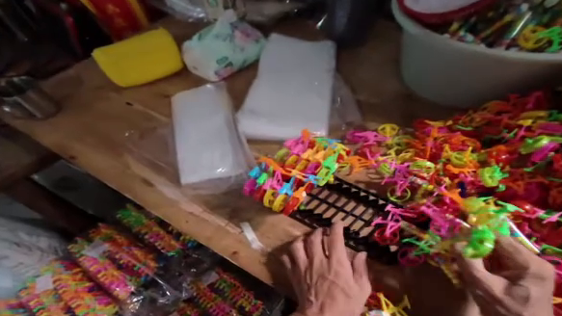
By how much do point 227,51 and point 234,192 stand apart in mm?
362

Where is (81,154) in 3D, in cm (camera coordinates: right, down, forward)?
(-34.5, -0.6, 54.8)

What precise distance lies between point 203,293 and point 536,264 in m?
0.752

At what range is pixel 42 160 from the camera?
64.4cm

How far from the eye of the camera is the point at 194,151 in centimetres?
51.8

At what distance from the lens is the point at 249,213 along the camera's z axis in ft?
1.412

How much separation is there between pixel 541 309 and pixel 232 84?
618mm

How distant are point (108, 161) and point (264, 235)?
0.323m

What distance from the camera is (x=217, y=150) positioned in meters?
0.509

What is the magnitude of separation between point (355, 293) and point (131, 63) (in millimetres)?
638

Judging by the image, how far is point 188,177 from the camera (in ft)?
1.585

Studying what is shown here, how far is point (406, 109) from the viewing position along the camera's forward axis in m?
0.581

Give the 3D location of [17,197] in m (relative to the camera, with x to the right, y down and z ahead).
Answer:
(-0.577, 0.111, 0.654)

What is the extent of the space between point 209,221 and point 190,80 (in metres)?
0.420

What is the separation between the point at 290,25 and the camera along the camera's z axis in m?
0.790

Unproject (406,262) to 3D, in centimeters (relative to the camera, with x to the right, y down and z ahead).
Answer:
(14.9, 16.0, 34.2)

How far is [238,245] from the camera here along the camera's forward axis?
0.393 metres

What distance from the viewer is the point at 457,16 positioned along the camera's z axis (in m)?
0.468
